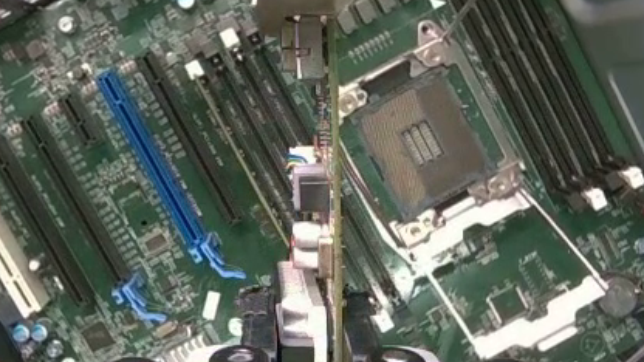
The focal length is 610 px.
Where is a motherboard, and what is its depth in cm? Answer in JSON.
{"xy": [96, 153], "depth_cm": 28.9}
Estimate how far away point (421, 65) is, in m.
0.290
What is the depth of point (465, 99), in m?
0.292
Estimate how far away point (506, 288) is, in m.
0.299
